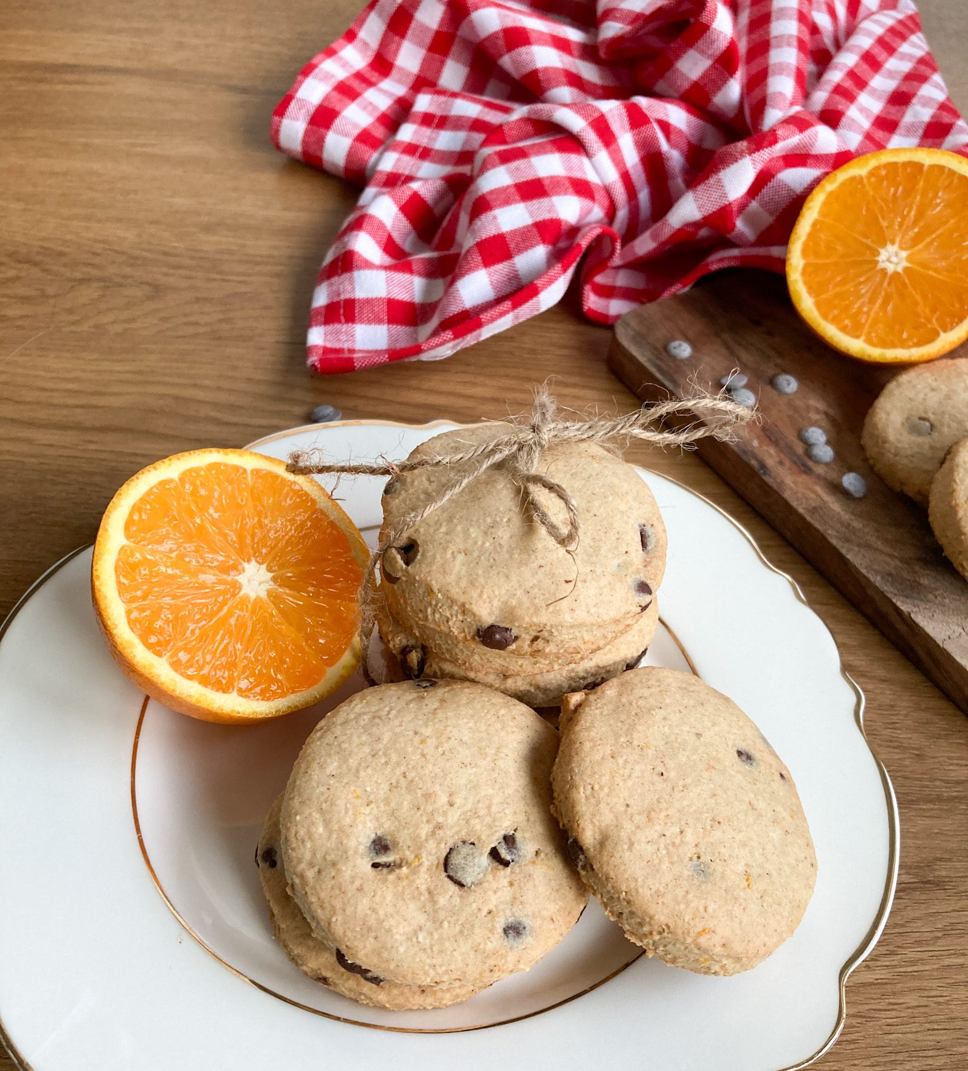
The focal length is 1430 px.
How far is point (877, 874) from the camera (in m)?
0.36
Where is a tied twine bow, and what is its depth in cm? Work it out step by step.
Pixel: (527, 461)
Edges: (289, 470), (745, 406)
Span in pixels = √((745 − 289)² + (470 − 406)²) = 460 px
True span ≈ 11.0 cm
Distance = focal length × true span / span in pixels = 1430 × 11.0 / 460 = 34.2 cm
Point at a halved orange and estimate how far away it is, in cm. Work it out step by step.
Pixel: (228, 585)
Edges: (121, 488), (338, 686)
Span in pixels = √((338 − 121)² + (686 − 488)²) = 294 px
True span ≈ 7.5 cm
Distance = focal length × true span / span in pixels = 1430 × 7.5 / 294 = 36.5 cm
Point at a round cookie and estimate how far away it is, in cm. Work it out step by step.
Pixel: (682, 819)
Edges: (603, 684), (761, 959)
Span in pixels = √((761 − 603)² + (959 − 684)²) = 317 px
True span ≈ 7.1 cm
Distance = focal length × true span / span in pixels = 1430 × 7.1 / 317 = 32.0 cm
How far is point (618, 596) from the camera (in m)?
0.33
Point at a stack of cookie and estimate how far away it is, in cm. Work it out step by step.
Pixel: (420, 847)
Edges: (362, 1001), (481, 686)
Span in pixels = √((481 − 362)² + (1001 − 686)²) = 337 px
True span ≈ 7.6 cm
Distance = focal length × true span / span in pixels = 1430 × 7.6 / 337 = 32.2 cm
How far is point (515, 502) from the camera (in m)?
0.33
